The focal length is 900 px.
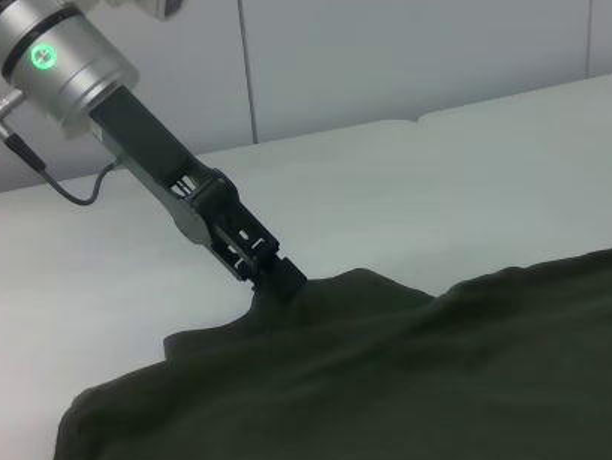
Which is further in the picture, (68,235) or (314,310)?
(68,235)

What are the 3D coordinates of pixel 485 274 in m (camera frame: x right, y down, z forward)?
(0.116, 0.029, 0.581)

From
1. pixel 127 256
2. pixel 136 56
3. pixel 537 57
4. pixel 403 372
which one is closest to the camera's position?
pixel 403 372

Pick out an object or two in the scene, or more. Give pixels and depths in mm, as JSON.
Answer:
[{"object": "cloth", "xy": [494, 424], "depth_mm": 445}]

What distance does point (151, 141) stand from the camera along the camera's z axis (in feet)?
1.684

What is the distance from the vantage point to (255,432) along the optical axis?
45.6 cm

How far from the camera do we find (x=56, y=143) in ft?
2.746

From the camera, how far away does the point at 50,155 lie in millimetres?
838

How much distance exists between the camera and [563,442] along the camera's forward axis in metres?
0.430

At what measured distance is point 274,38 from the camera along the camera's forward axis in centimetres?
85.8

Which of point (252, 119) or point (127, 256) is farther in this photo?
point (252, 119)

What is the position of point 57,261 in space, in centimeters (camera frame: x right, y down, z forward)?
(-18.0, 2.3, 67.3)

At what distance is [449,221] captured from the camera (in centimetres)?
67.7

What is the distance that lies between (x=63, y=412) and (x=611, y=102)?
0.638 meters

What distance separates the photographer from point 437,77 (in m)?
0.933

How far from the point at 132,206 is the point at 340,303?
0.848 feet

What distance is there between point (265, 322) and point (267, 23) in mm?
386

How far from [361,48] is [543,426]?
1.742 ft
